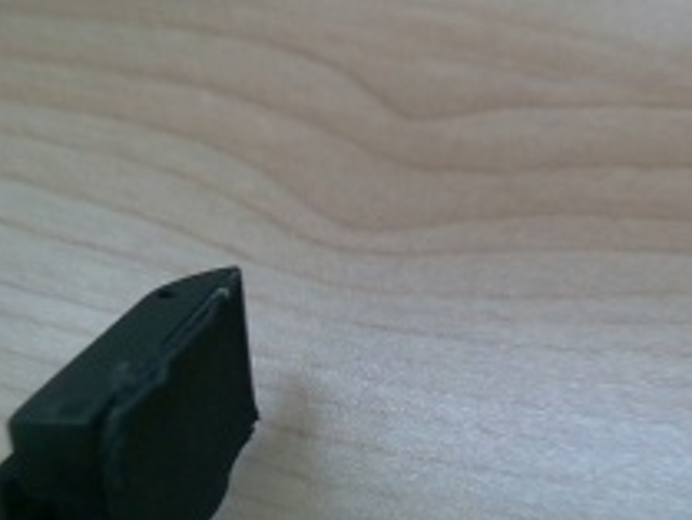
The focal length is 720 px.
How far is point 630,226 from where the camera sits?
0.380 ft

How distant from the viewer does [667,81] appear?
12.8 centimetres

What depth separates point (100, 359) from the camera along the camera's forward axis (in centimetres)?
7.3

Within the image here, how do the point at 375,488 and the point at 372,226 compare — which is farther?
the point at 372,226

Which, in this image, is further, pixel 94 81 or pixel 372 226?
pixel 94 81

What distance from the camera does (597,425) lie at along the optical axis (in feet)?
0.334

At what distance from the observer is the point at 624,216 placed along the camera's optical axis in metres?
0.117

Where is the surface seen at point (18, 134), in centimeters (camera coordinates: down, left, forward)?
(-2.4, 6.0, 14.7)

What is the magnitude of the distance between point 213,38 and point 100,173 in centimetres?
3.6

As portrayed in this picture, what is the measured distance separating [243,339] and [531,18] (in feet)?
0.299

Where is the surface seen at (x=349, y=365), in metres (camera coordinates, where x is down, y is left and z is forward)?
(0.017, -0.001, 0.114)

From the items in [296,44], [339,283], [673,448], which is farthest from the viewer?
[296,44]

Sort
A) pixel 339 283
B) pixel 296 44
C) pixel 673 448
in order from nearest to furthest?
pixel 673 448 < pixel 339 283 < pixel 296 44

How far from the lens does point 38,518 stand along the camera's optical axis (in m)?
0.065

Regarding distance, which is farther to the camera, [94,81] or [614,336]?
[94,81]

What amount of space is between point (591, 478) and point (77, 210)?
0.098 metres

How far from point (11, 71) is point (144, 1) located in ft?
0.096

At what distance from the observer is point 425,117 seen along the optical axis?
0.134 metres

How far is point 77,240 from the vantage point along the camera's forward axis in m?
0.134

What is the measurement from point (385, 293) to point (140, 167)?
0.053 metres

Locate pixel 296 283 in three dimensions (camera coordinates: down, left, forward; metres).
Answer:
(0.004, 0.008, 0.122)

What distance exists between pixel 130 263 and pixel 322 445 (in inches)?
1.85

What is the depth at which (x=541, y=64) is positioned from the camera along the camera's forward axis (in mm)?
135
